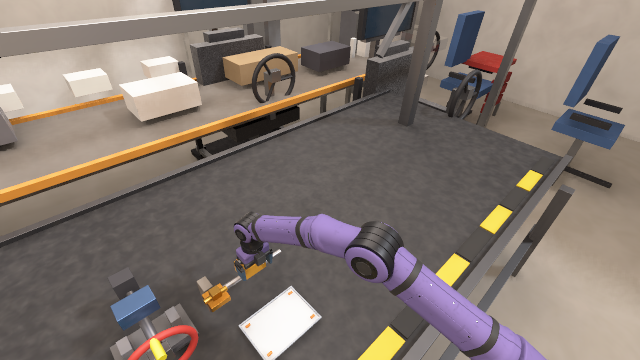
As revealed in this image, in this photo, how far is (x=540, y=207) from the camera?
2903 mm

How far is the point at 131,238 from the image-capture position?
1329mm

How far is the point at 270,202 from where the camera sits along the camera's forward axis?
5.067 ft

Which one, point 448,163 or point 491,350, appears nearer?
point 491,350

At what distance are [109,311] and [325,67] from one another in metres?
2.73

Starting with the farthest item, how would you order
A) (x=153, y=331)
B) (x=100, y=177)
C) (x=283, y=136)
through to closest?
(x=100, y=177) → (x=283, y=136) → (x=153, y=331)

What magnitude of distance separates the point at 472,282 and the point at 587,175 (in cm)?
297.0

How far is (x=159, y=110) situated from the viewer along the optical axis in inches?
87.20

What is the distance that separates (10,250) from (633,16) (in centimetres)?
581.7

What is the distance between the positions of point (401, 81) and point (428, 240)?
1887 mm

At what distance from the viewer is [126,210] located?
4.792ft

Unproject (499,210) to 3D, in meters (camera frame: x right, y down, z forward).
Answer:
(0.892, 0.151, 1.551)

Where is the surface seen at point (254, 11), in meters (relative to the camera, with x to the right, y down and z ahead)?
(-0.223, -0.574, 1.064)

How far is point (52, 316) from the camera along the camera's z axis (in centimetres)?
104.9

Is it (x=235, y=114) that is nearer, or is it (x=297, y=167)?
(x=297, y=167)

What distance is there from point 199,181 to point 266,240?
0.94m

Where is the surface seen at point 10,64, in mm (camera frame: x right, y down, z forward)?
(-2968, -1108, 2995)

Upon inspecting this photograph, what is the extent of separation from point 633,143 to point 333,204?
4.63 m

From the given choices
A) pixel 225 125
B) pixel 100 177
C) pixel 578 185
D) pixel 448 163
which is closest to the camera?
pixel 448 163

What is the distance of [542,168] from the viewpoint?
1867 mm

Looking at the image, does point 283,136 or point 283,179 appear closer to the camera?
point 283,179

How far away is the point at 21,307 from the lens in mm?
1070

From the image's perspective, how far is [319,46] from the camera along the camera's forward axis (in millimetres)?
3215
